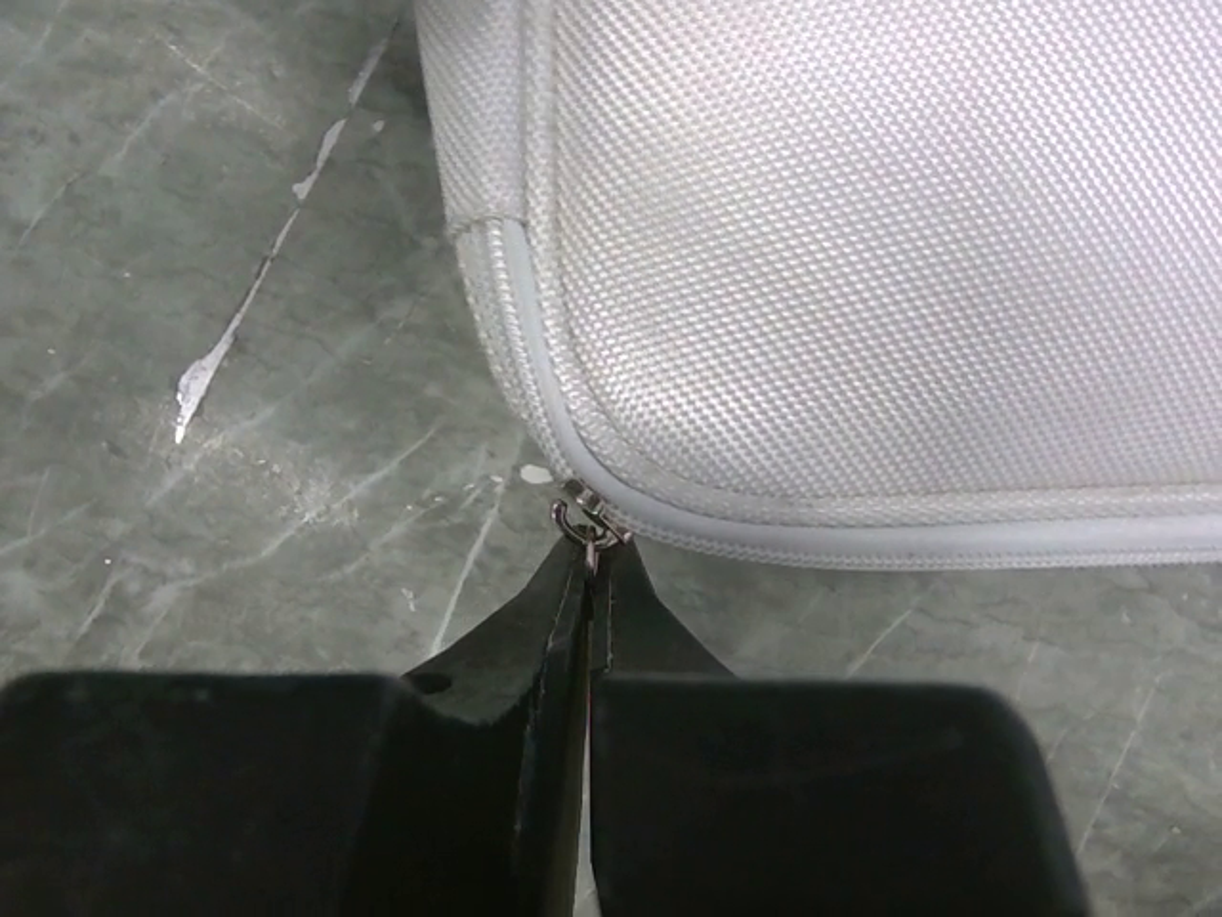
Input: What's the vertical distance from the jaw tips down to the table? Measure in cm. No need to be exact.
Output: about 5cm
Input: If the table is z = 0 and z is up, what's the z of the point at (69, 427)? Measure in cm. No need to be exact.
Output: about 0cm
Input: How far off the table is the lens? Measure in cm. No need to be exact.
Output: about 20cm
